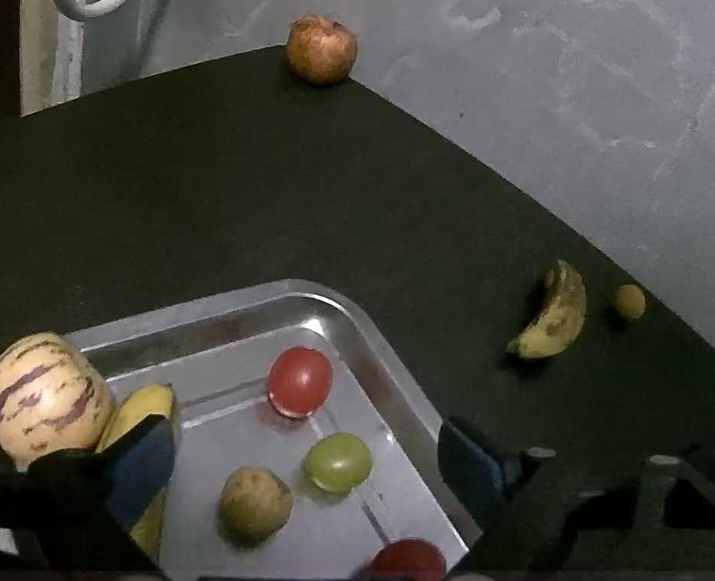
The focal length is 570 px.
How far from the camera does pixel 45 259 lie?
269mm

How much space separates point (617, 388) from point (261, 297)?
0.25 meters

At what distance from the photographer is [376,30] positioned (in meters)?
0.49

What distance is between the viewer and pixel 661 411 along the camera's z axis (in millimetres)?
355

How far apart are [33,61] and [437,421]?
65.7 centimetres

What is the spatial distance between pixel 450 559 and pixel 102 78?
0.71 meters

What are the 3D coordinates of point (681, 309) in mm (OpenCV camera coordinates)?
(292, 17, 447)

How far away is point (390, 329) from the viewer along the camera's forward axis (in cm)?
32.3

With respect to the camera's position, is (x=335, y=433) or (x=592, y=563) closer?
(x=592, y=563)

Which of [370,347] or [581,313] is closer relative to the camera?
[370,347]

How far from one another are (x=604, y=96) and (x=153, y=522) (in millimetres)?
427

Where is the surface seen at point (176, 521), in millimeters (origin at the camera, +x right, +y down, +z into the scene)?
(-73, 95, 209)

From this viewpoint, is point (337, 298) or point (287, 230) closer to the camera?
point (337, 298)

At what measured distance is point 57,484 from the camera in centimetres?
8.9

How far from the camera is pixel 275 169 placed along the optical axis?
0.39 m

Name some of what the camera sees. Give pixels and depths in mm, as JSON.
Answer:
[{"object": "spotted banana", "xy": [553, 313], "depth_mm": 333}, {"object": "striped melon", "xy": [46, 397], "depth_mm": 174}, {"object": "small round fruit", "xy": [629, 302], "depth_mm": 390}, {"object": "steel tray", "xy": [377, 340], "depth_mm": 290}, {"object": "small brown fruit", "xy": [255, 504], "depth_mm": 201}, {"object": "reddish apple", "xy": [322, 50], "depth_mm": 458}]

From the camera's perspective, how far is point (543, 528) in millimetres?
76

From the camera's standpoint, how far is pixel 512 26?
16.53 inches
